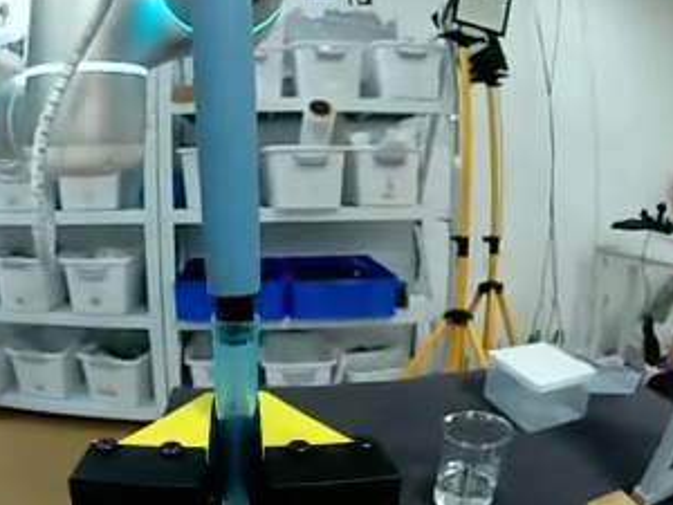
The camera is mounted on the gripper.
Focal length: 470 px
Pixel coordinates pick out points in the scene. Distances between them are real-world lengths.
- Euclidean distance the spot at pixel [469, 133] to the spot at pixel [422, 14]: 0.96 m
- the spot at pixel [492, 7] distance from viewpoint: 1.60 m
- proximity winner the spot at pixel [43, 301] vs the spot at pixel [422, 14]: the spot at pixel [43, 301]
- the spot at pixel [496, 194] depth: 2.00 m
- camera depth of the spot at pixel [447, 43]: 1.73 m
- point-to-point distance the spot at pixel [496, 194]–the spot at pixel [492, 7]: 0.79 m
- camera depth of the spot at pixel [411, 149]: 1.75 m
- lens-to-spot at pixel [469, 133] distance: 1.74 m
